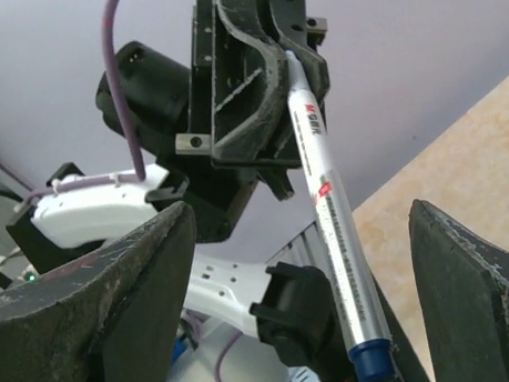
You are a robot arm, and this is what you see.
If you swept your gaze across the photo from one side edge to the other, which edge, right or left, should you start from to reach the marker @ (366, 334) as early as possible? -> right
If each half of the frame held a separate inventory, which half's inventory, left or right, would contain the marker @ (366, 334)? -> right
